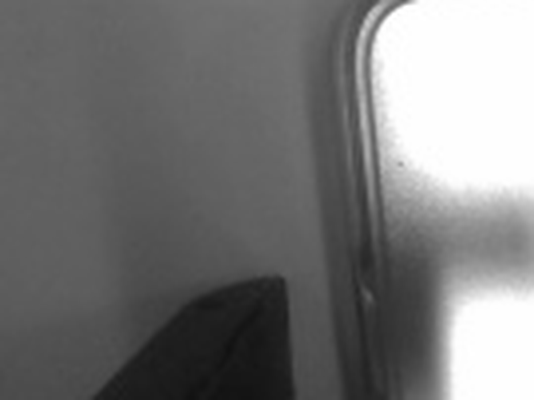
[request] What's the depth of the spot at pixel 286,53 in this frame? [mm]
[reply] 100
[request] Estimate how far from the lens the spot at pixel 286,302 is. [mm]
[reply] 104
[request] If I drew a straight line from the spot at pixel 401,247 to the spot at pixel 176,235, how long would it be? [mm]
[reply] 26
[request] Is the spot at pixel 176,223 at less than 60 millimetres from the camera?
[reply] no
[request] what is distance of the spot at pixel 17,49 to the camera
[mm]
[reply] 99
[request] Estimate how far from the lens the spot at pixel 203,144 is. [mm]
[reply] 101
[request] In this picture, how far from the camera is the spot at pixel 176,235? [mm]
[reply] 103
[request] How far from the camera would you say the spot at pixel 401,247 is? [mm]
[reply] 104
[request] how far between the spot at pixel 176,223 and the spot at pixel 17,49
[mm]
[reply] 24
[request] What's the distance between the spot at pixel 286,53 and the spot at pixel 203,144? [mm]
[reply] 14
